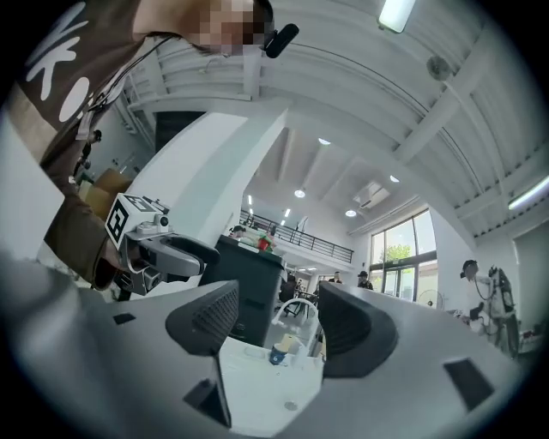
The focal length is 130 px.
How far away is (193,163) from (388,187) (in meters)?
6.344

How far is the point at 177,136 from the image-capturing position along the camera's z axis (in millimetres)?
1089

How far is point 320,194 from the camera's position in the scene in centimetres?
725.0

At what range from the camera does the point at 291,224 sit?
745.0 centimetres

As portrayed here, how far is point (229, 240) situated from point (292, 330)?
9.189ft

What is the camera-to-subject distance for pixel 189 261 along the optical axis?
157 millimetres

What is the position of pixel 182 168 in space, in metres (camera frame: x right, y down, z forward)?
(-0.993, -0.522, 1.166)

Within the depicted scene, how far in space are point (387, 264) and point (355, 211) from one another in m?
3.048

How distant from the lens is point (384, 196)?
15.387 feet

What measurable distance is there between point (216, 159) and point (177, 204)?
1.105 feet

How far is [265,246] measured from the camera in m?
0.802

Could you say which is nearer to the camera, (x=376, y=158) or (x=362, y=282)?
(x=376, y=158)

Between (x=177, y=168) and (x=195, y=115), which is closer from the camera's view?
(x=177, y=168)

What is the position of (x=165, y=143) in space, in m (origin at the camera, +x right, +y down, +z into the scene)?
(-2.208, -1.480, 1.925)

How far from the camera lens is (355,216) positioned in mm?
7225

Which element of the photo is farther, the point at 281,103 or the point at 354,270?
the point at 354,270

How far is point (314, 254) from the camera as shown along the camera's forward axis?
21.144 ft

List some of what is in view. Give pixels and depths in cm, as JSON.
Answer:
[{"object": "balcony railing", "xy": [300, 241], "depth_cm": 690.6}]
